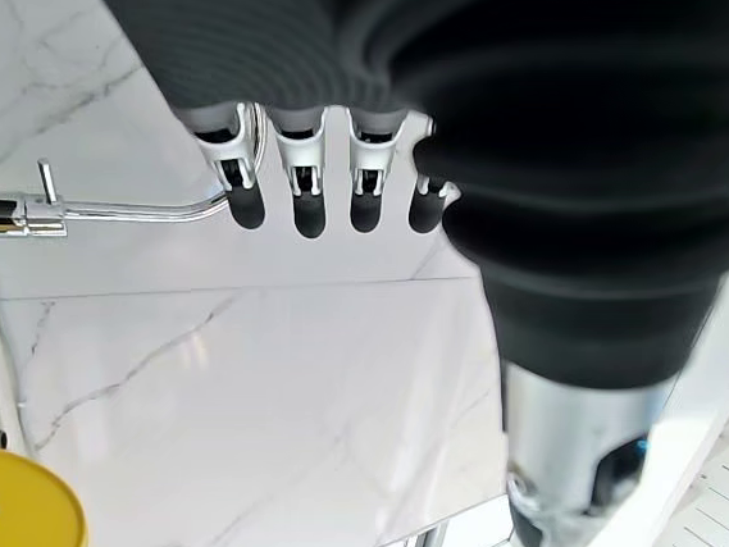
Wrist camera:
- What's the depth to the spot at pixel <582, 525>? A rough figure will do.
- Around 3 inches
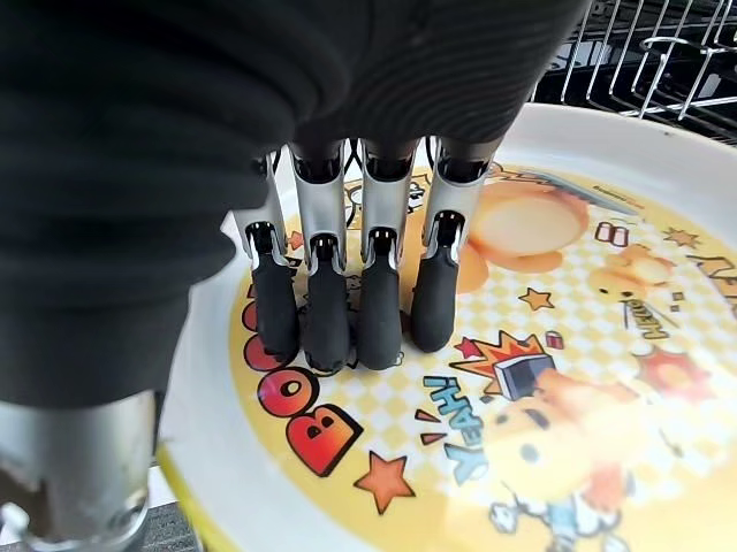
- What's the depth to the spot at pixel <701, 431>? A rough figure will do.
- Around 4 inches
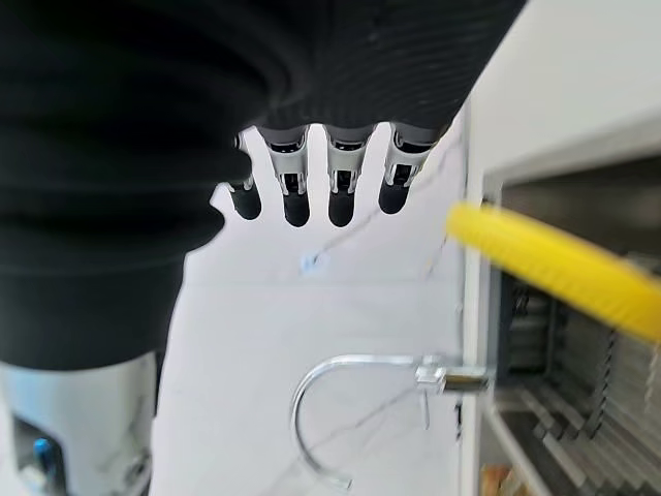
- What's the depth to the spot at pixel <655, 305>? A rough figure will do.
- Around 8 inches
